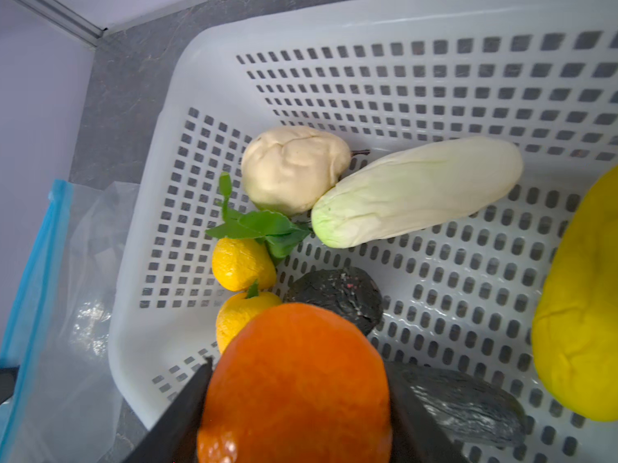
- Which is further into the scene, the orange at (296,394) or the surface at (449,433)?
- the surface at (449,433)
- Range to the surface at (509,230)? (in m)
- 0.191 m
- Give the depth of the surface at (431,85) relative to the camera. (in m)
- 0.155 m
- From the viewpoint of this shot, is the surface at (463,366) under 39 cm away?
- yes
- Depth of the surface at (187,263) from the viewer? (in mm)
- 245 mm
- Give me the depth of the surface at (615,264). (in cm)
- 13.0 cm
